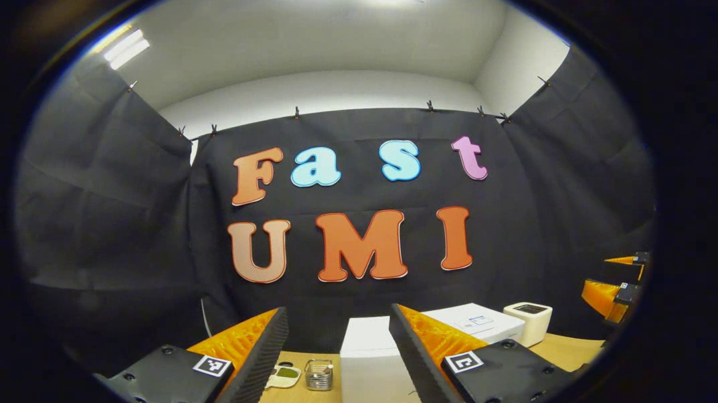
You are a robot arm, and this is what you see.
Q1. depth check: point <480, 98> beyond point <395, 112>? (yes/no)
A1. yes

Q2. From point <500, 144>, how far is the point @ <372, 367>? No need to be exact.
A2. 49 inches

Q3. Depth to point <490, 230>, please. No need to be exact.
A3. 32 inches

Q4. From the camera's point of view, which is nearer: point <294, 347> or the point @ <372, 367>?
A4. the point @ <372, 367>

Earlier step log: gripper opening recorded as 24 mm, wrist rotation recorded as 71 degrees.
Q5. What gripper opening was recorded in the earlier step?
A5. The recorded gripper opening was 24 mm.

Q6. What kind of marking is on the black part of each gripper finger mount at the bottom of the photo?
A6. A black-and-white square marker

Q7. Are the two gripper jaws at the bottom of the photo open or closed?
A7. Open

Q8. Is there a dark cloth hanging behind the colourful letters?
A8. Yes, a black cloth hangs behind the letters.

